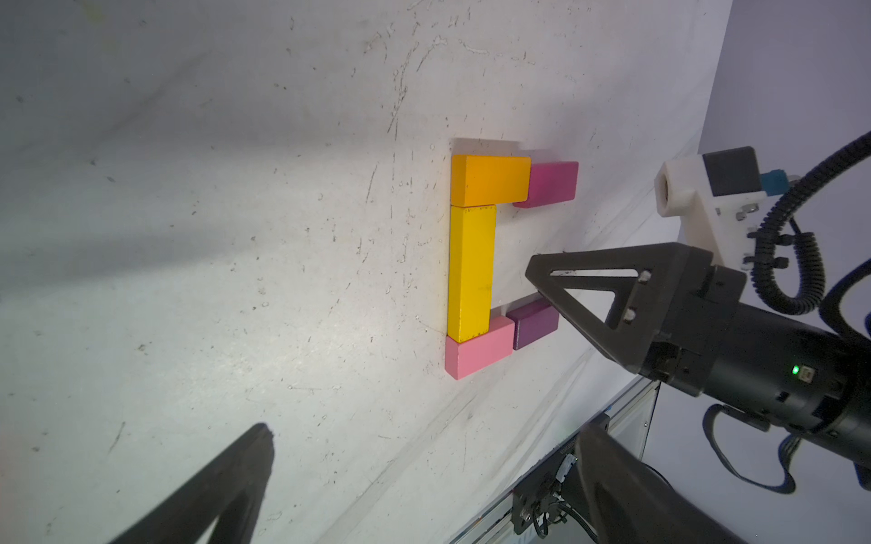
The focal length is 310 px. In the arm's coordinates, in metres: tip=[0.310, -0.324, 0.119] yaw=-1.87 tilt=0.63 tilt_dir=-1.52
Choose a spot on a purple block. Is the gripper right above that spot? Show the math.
Purple block: at (535, 323)
Where the gripper would land: (328, 322)
Error right in the image ≈ 0.174 m
Error up in the image ≈ -0.041 m
Image right, in the arm's axes = (cos(yaw), sin(yaw)) = (cos(-1.87), sin(-1.87)) = (-0.295, -0.956)
Image up, in the arm's axes = (-sin(yaw), cos(yaw)) = (0.956, -0.295)
Move = error right × image right + error up × image up = 0.174 × (-0.295, -0.956) + (-0.041) × (0.956, -0.295) = (-0.091, -0.154) m
Goal = tip + move = (0.310, -0.324) + (-0.091, -0.154) = (0.219, -0.478) m
Distance to move = √((-0.091)² + (-0.154)²) = 0.179 m
Lined up (within 0.02 m)? 0.179 ≥ 0.02, so no
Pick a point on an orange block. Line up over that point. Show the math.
Orange block: at (490, 181)
Where the gripper would land: (328, 322)
Error right in the image ≈ 0.105 m
Error up in the image ≈ 0.073 m
Image right, in the arm's axes = (cos(yaw), sin(yaw)) = (cos(-1.87), sin(-1.87)) = (-0.295, -0.956)
Image up, in the arm's axes = (-sin(yaw), cos(yaw)) = (0.956, -0.295)
Move = error right × image right + error up × image up = 0.105 × (-0.295, -0.956) + 0.073 × (0.956, -0.295) = (0.039, -0.122) m
Goal = tip + move = (0.310, -0.324) + (0.039, -0.122) = (0.349, -0.446) m
Distance to move = √(0.039² + (-0.122)²) = 0.128 m
Lined up before moving (within 0.02 m)? 0.128 ≥ 0.02, so no
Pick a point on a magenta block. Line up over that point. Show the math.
Magenta block: at (551, 185)
Where the gripper would land: (328, 322)
Error right in the image ≈ 0.171 m
Error up in the image ≈ 0.070 m
Image right, in the arm's axes = (cos(yaw), sin(yaw)) = (cos(-1.87), sin(-1.87)) = (-0.295, -0.956)
Image up, in the arm's axes = (-sin(yaw), cos(yaw)) = (0.956, -0.295)
Move = error right × image right + error up × image up = 0.171 × (-0.295, -0.956) + 0.070 × (0.956, -0.295) = (0.016, -0.184) m
Goal = tip + move = (0.310, -0.324) + (0.016, -0.184) = (0.326, -0.508) m
Distance to move = √(0.016² + (-0.184)²) = 0.185 m
Lined up before moving (within 0.02 m)? 0.185 ≥ 0.02, so no
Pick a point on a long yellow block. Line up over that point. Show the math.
Long yellow block: at (471, 274)
Where the gripper would land: (328, 322)
Error right in the image ≈ 0.094 m
Error up in the image ≈ 0.015 m
Image right, in the arm's axes = (cos(yaw), sin(yaw)) = (cos(-1.87), sin(-1.87)) = (-0.295, -0.956)
Image up, in the arm's axes = (-sin(yaw), cos(yaw)) = (0.956, -0.295)
Move = error right × image right + error up × image up = 0.094 × (-0.295, -0.956) + 0.015 × (0.956, -0.295) = (-0.013, -0.094) m
Goal = tip + move = (0.310, -0.324) + (-0.013, -0.094) = (0.297, -0.418) m
Distance to move = √((-0.013)² + (-0.094)²) = 0.095 m
Lined up before moving (within 0.02 m)? 0.095 ≥ 0.02, so no
